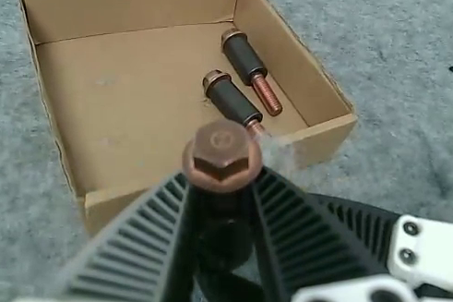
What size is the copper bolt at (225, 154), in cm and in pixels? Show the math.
Actual size: about 1.9 cm
Edges: (195, 185), (247, 133)
Size in the image = sqrt((247 - 195)^2 + (185 - 133)^2) = 74 px
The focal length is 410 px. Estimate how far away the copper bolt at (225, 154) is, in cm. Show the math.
Depth = focal length * actual size / size in the image = 410 * 1.9 / 74 = 10.5 cm
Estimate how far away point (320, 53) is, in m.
0.340
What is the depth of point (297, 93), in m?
0.284
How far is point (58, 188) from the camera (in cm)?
21.2
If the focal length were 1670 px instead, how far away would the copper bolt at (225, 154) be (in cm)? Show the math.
Depth = focal length * actual size / size in the image = 1670 * 1.9 / 74 = 42.9 cm
